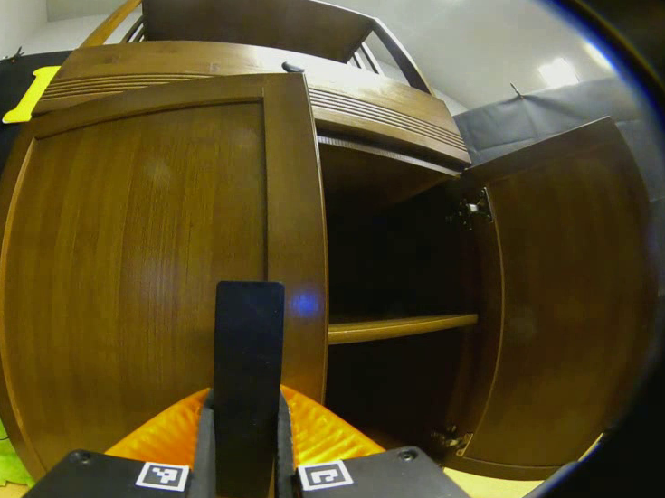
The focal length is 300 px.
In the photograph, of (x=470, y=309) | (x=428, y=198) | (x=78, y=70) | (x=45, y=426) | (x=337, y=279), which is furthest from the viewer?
(x=337, y=279)

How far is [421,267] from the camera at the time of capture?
0.49 meters

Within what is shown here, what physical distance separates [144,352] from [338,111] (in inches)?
12.99

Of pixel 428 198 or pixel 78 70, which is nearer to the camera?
pixel 78 70

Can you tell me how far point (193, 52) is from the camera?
0.810ft

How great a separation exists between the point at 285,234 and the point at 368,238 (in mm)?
491

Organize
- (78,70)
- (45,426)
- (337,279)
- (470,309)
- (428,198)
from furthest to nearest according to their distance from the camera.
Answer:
(337,279) → (428,198) → (470,309) → (78,70) → (45,426)

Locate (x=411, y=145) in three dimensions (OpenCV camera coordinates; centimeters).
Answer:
(11.2, -14.9, 35.3)

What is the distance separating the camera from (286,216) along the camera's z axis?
0.18 metres

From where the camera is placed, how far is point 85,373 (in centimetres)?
12.2

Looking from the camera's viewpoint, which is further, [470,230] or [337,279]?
[337,279]

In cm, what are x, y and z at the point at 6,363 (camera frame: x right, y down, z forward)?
(-25.1, 11.2, 10.0)

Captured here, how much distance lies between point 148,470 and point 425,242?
1.615 feet

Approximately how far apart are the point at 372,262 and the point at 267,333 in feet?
1.72

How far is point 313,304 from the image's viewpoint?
168mm

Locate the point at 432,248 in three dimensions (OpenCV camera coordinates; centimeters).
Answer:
(17.0, -0.3, 46.6)

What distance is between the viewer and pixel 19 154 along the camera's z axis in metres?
0.13

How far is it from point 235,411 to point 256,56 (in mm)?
404

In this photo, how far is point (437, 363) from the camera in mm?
415

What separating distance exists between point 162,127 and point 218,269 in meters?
0.13

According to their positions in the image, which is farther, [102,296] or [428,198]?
[428,198]

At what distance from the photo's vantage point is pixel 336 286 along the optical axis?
0.71m

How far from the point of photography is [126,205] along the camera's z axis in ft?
0.50
